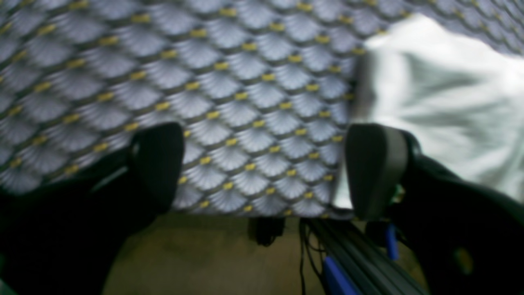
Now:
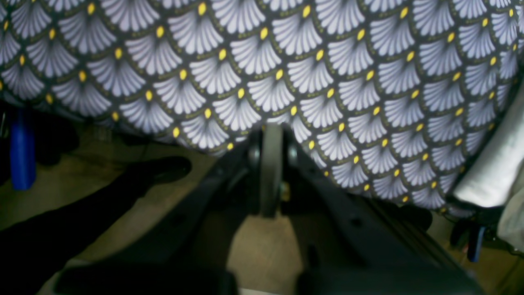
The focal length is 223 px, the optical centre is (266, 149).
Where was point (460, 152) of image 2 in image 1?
[320, 164]
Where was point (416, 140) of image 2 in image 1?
[280, 160]
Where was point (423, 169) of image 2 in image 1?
[295, 183]
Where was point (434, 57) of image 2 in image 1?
[266, 93]
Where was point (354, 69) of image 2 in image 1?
[201, 113]
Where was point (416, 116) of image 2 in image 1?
[270, 141]
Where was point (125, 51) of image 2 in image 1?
out of view
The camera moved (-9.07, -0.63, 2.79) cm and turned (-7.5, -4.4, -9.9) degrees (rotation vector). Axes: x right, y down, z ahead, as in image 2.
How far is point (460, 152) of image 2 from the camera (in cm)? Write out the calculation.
Match in image 1: (320, 164)
Lens distortion: small
Without the rotation = (320, 164) rotated by (7.5, 4.4, 9.9) degrees = (337, 146)
Disparity in x = 337 - 460 = -123 px
Pixels from centre = 337 - 266 = 71 px
Depth = (focal length * move right - pixels from centre * move ahead) / disparity = (223 * (-9.07) - 71 * 2.79) / (-123) = (-2022.61 - 198.09) / (-123) = -2220.7 / (-123) = 18.1 cm
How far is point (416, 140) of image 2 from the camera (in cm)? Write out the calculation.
Match in image 1: (280, 160)
Lens distortion: small
Without the rotation = (280, 160) rotated by (7.5, 4.4, 9.9) degrees = (298, 135)
Disparity in x = 298 - 416 = -118 px
Pixels from centre = 298 - 266 = 32 px
Depth = (focal length * move right - pixels from centre * move ahead) / disparity = (223 * (-9.07) - 32 * 2.79) / (-118) = (-2022.61 - 89.28) / (-118) = -2111.89 / (-118) = 17.9 cm
